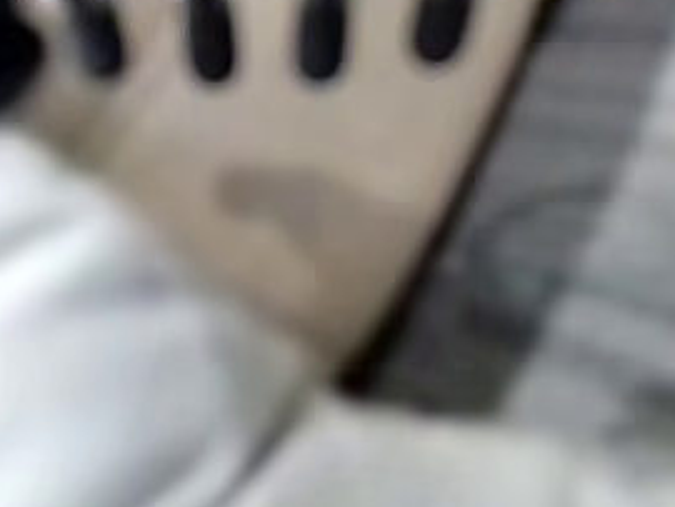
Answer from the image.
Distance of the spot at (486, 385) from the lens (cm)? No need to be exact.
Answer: Looks like 43cm.
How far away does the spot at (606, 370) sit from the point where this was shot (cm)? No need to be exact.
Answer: Estimated at 40cm.
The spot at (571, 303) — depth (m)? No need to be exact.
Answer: About 0.42m.
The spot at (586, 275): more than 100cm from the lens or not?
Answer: No
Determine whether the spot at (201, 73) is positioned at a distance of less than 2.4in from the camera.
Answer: No
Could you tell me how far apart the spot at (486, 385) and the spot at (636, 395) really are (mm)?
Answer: The distance is about 78mm.
